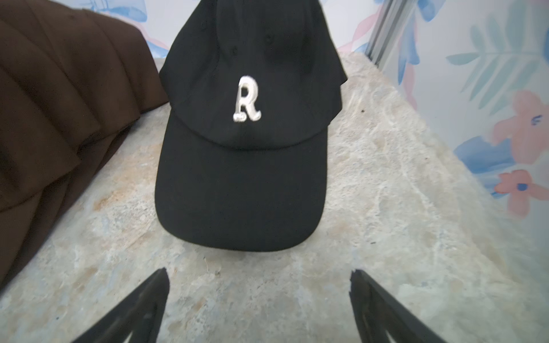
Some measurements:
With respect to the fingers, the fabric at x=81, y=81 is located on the left.
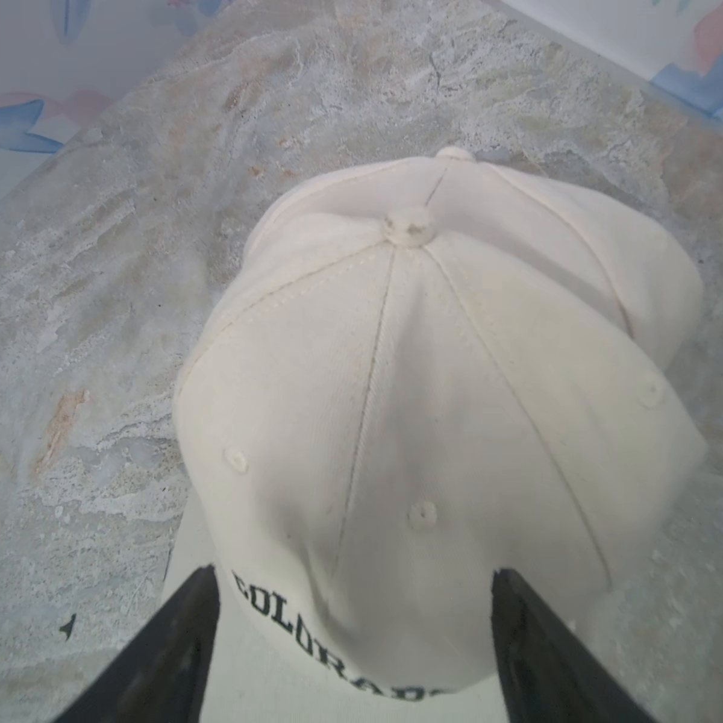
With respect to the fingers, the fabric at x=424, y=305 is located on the right.
